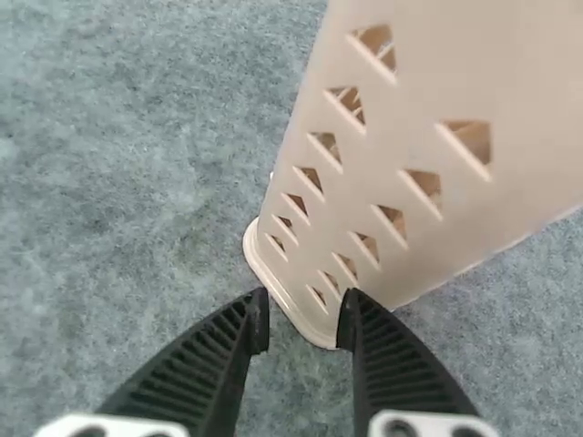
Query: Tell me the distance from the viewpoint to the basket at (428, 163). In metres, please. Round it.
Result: Looks like 0.09 metres.
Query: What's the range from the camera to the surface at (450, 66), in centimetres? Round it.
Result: Looks like 7 centimetres.
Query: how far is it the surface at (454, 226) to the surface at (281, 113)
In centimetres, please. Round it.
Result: Around 15 centimetres, point to point.
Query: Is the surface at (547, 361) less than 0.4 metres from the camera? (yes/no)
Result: Yes.
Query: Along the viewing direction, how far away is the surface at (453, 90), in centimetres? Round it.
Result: 8 centimetres.
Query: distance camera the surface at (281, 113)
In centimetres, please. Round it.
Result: Depth: 22 centimetres.
